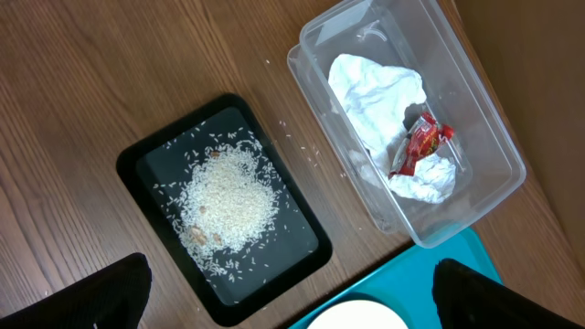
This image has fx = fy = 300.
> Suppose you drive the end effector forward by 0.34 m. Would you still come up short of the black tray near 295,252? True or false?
false
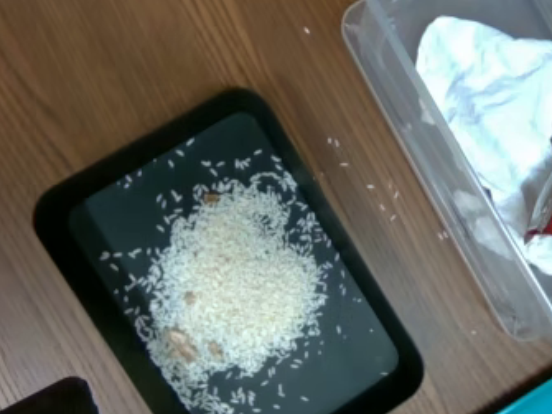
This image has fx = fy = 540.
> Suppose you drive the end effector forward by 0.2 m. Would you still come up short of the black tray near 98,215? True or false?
true
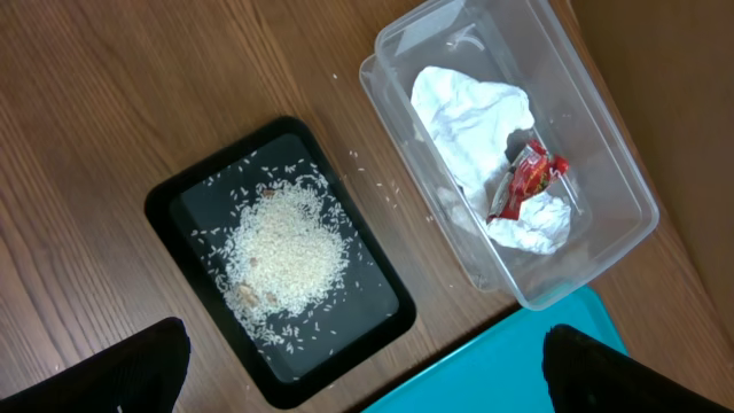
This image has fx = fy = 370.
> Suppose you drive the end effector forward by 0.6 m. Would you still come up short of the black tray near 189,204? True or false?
false
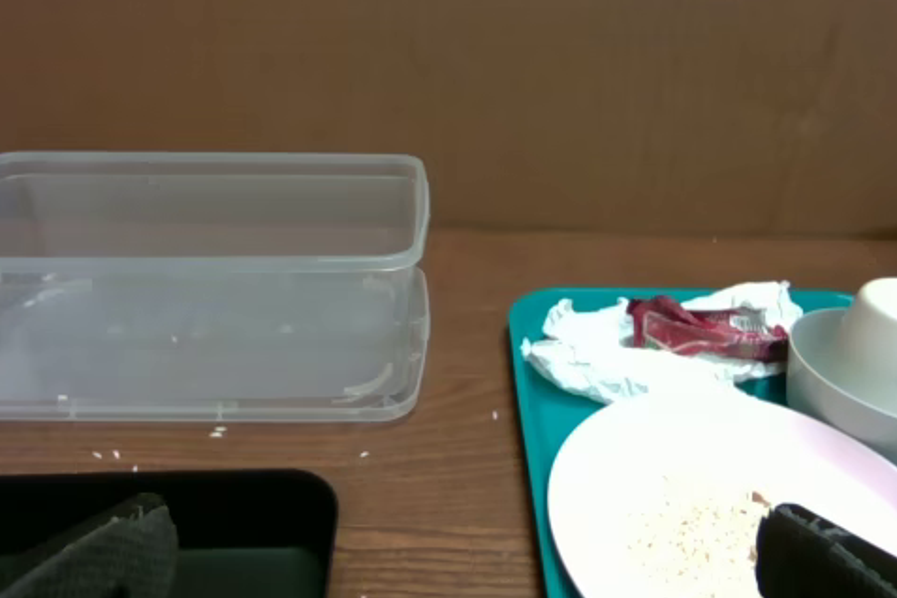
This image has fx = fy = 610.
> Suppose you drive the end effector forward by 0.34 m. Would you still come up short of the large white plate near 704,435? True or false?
false
